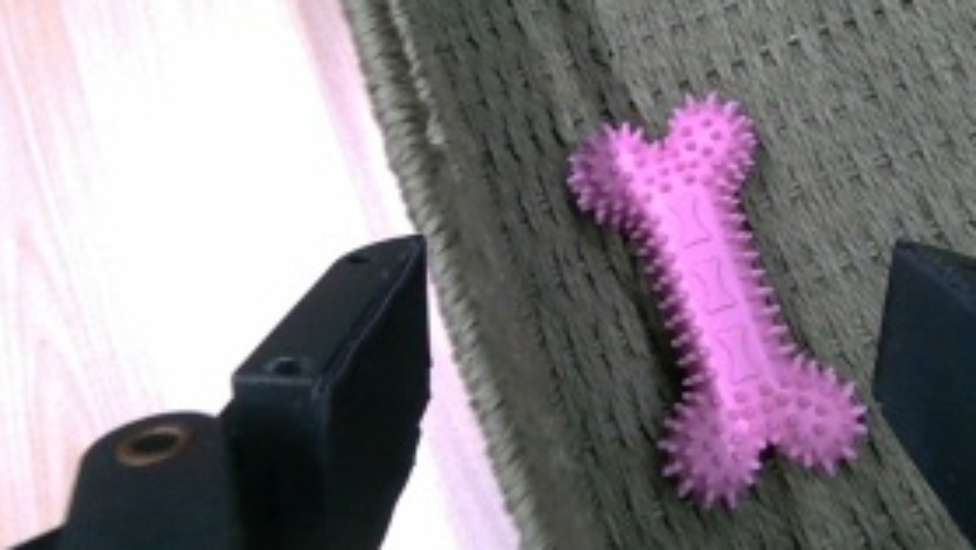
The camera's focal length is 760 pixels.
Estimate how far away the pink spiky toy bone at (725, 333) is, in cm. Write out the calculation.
Real size ≈ 9.7 cm
Edge pixels: (656, 138), (768, 451)
Size in pixels = √((768 − 656)² + (451 − 138)²) = 332 px
Depth = focal length × real size ÷ size in pixels = 760 × 9.7 ÷ 332 = 22.2 cm
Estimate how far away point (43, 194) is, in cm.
28.6
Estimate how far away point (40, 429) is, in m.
0.265
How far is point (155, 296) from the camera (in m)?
0.272
